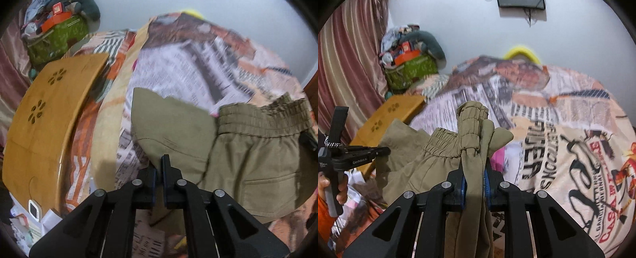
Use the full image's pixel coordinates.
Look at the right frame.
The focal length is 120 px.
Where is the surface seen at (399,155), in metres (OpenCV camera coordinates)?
(-0.153, 0.050, 0.218)

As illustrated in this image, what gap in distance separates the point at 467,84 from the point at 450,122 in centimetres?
15.9

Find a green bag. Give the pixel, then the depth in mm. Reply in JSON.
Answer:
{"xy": [409, 71], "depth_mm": 1029}

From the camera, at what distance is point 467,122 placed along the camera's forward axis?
134 mm

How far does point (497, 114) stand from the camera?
35.5 cm

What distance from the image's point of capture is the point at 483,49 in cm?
103.6

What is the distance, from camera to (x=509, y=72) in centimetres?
39.1

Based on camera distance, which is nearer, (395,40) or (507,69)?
(507,69)

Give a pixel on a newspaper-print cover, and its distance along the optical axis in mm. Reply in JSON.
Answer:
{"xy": [566, 139], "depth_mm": 211}

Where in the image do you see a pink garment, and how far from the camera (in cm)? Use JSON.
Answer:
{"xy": [500, 158], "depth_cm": 22.9}

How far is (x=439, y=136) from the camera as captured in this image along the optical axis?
201 millimetres

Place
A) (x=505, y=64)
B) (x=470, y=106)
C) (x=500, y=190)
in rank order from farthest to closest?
(x=505, y=64) > (x=470, y=106) > (x=500, y=190)

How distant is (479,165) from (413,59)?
1365 mm

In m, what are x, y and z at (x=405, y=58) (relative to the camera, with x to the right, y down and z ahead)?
(-0.680, -0.733, 0.929)

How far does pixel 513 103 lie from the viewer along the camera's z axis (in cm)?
34.5

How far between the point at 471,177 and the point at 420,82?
84.3cm

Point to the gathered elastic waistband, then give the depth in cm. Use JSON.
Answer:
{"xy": [472, 126], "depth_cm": 13.1}

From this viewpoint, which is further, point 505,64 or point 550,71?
point 505,64

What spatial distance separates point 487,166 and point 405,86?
4.832ft

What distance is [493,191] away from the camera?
0.242 feet

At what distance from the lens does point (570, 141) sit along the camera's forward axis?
0.670ft
